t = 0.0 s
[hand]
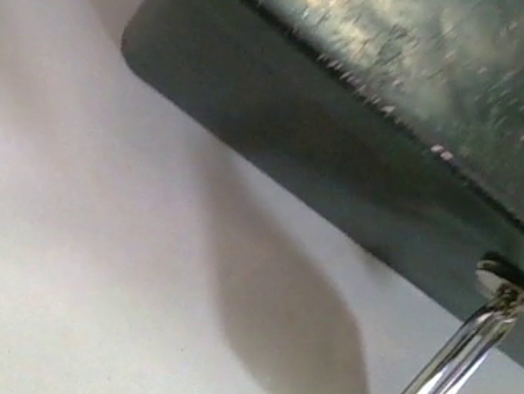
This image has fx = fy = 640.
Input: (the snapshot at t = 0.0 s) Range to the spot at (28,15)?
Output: 7.1 inches
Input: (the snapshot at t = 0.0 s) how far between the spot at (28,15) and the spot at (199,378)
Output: 4.6 inches
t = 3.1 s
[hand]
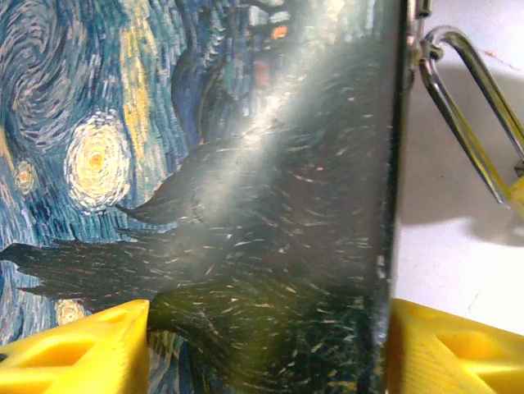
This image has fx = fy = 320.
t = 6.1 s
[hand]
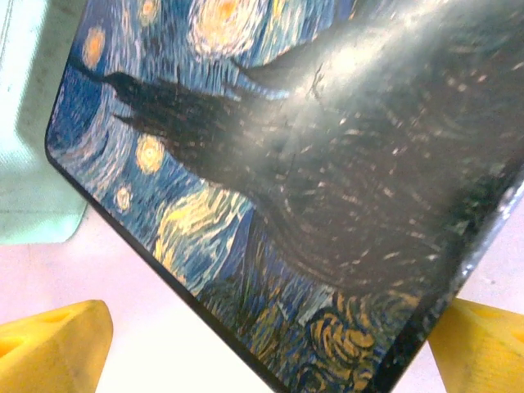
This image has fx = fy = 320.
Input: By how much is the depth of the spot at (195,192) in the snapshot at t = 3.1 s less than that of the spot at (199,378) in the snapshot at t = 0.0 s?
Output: 4.5 inches
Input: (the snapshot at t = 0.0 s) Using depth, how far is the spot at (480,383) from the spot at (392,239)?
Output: 3.1 inches
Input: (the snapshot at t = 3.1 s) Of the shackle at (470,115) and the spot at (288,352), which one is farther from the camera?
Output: The shackle at (470,115)
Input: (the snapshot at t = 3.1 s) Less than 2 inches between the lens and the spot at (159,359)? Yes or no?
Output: No
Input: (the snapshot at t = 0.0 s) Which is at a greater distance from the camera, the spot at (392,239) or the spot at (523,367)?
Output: The spot at (523,367)
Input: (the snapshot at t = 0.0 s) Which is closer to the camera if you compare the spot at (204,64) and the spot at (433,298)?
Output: The spot at (204,64)
